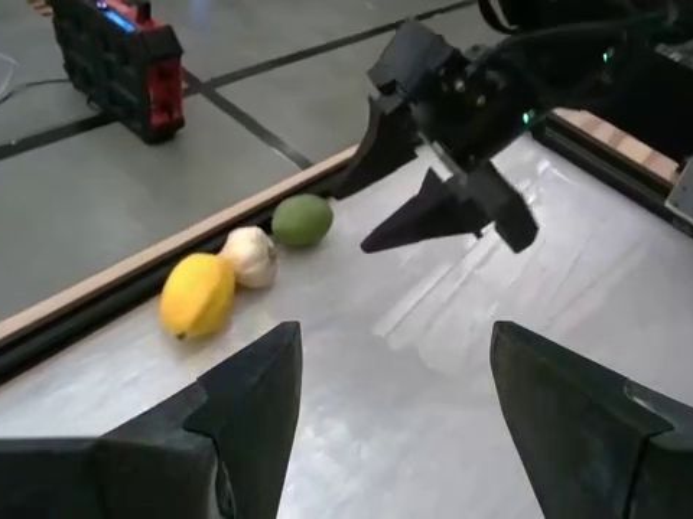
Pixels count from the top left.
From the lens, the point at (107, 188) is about 152.7 cm away.
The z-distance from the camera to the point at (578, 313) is 45.4 cm.
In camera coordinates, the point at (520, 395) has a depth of 9.0 cm.
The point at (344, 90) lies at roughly 229.5 cm from the camera.
